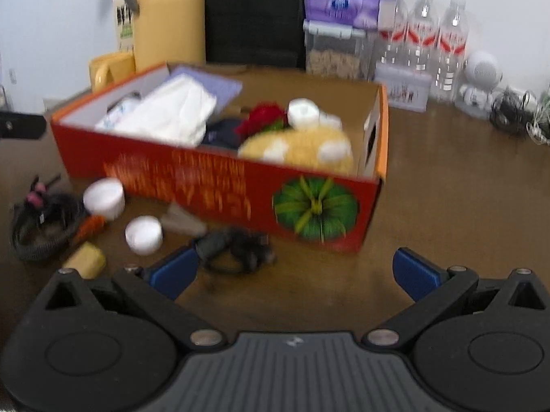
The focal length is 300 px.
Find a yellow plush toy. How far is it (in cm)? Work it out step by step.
Position in the image: (318, 147)
Opposite edges: (252, 136), (351, 152)
Size in the image = √((351 - 252)² + (152 - 136)²) = 100 px
Physical size ≈ 8.7 cm
Distance from the camera = focal length × physical size / size in the image = 300 × 8.7 / 100 = 26.1 cm
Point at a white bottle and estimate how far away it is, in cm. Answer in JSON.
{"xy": [453, 30], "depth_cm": 47.5}
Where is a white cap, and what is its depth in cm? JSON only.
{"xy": [143, 233], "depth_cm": 20.9}
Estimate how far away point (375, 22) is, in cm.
42.5
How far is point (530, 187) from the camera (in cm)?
31.8
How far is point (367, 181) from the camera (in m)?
0.18
